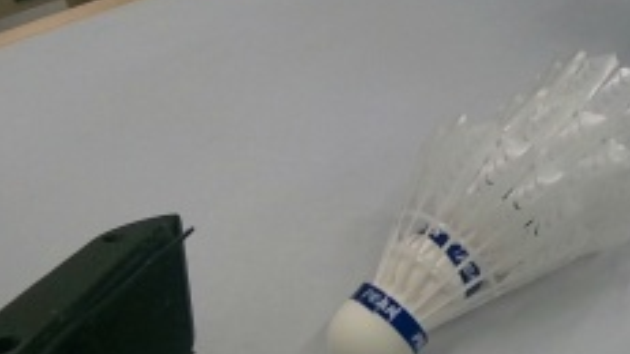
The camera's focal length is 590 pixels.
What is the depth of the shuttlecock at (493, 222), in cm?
18.5
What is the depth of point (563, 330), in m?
0.190
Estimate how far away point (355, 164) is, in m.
0.270
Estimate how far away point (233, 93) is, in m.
0.330
